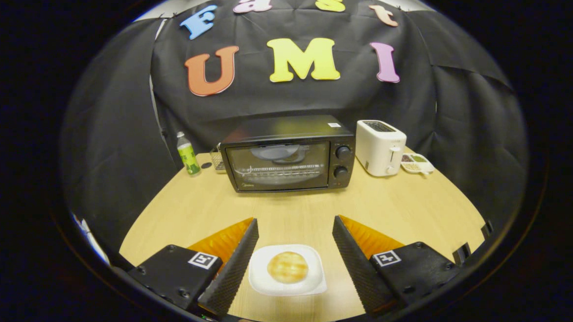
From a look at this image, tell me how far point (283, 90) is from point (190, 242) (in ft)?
2.624

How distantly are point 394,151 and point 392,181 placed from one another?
0.391 ft

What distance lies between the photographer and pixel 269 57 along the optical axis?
65.6cm

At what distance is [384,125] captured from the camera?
0.506 metres

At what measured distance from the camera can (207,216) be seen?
0.395 metres

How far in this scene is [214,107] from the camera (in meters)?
0.747

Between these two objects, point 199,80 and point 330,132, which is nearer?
point 330,132

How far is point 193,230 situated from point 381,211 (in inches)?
19.91

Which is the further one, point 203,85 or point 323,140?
point 203,85

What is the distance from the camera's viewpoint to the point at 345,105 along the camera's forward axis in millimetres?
735

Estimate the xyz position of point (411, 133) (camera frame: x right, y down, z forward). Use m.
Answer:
(0.794, -0.203, 0.780)

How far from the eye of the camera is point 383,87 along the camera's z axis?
0.677 meters

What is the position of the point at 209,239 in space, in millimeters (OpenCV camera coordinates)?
(-59, 67, 97)

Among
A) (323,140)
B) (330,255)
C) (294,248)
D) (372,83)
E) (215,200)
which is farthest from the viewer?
(372,83)

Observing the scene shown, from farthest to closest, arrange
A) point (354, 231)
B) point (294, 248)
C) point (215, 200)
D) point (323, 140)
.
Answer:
point (215, 200)
point (323, 140)
point (294, 248)
point (354, 231)

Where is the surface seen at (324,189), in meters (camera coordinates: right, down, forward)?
(0.107, 0.092, 0.439)

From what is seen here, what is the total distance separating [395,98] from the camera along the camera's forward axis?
0.697 meters

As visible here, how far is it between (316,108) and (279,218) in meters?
0.616

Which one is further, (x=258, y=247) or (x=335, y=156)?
(x=335, y=156)

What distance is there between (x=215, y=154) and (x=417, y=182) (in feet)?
2.531

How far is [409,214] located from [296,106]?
0.704 m

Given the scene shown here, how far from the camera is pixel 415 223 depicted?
0.911 feet

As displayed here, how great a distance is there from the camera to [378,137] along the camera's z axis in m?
0.416
